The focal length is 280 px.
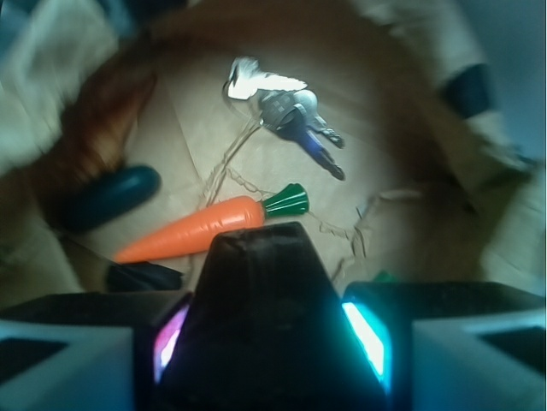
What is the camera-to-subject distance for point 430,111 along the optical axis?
0.145 meters

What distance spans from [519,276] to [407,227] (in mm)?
105

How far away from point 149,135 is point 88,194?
5.7cm

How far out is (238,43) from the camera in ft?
0.614

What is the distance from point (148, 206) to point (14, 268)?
3.68 inches

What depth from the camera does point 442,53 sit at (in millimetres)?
103

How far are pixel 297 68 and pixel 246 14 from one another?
0.048 metres

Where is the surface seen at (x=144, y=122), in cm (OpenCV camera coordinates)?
(-8.2, -6.2, 19.7)

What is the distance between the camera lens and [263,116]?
7.75 inches

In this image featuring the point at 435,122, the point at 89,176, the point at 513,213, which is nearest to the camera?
the point at 513,213

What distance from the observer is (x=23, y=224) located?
0.125 metres

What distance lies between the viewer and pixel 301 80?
0.632 feet

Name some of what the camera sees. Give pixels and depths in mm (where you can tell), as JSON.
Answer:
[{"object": "carrot", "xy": [201, 229], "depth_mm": 177}, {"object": "keys", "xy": [282, 107], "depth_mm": 195}, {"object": "black box", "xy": [255, 317]}]

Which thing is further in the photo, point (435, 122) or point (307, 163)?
point (307, 163)

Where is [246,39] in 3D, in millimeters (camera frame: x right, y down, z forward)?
(-9, -113, 184)

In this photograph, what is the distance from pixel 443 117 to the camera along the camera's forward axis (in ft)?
0.432

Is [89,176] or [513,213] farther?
[89,176]

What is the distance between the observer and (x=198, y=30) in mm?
184
